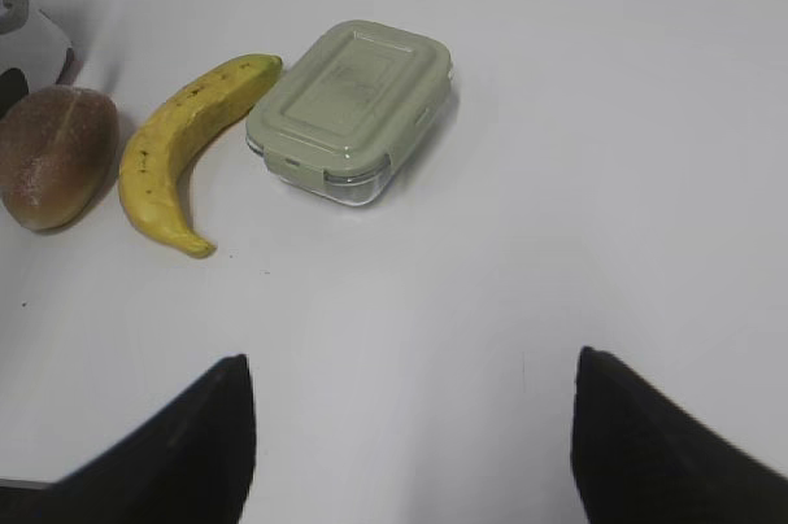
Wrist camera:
<question>Which way should I slide the crop box to centre the banana, right or left?</question>
<answer>Left</answer>
<question>To line up the gripper with the banana, which way, right or left, should the gripper be moved in the camera's view?</question>
<answer>Left</answer>
